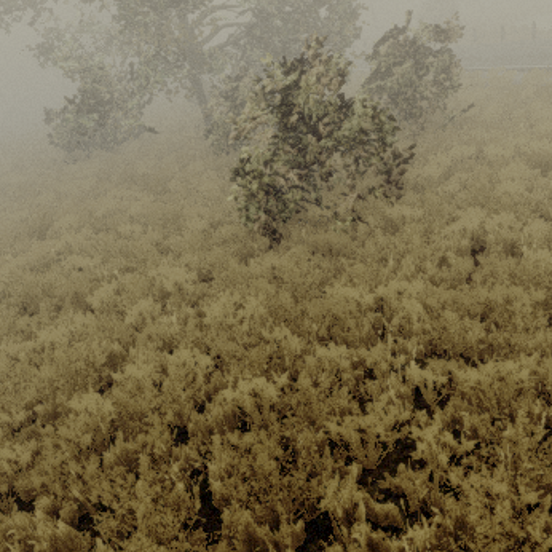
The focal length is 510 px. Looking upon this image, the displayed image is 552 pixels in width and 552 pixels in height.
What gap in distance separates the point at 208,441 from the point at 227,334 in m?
1.98

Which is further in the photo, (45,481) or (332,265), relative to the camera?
(332,265)

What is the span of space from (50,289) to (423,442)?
7.09m

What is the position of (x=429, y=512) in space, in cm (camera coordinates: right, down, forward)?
(120, 186, 415)

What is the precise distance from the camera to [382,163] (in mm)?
9394

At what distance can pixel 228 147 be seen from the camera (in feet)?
56.1

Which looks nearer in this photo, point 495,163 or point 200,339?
point 200,339

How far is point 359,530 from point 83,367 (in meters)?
3.75

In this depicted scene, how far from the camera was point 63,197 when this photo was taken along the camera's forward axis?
15374 millimetres

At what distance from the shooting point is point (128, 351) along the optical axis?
7030 millimetres

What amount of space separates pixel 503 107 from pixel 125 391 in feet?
47.1

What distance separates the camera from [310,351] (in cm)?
599

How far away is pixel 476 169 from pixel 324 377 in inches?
279

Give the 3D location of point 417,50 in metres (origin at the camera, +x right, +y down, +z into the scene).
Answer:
(3.81, -6.15, 13.91)

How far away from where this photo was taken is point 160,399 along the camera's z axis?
5291 millimetres

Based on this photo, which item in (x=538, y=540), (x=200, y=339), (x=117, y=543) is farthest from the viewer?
(x=200, y=339)

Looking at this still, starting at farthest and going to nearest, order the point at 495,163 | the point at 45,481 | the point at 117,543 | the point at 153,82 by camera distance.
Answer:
the point at 153,82
the point at 495,163
the point at 45,481
the point at 117,543

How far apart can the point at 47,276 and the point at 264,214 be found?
162 inches

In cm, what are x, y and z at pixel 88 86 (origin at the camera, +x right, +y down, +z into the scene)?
(-594, -598, 1569)

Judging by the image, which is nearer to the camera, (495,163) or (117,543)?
(117,543)

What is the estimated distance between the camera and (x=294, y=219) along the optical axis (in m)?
10.2

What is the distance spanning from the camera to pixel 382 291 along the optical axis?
6384mm
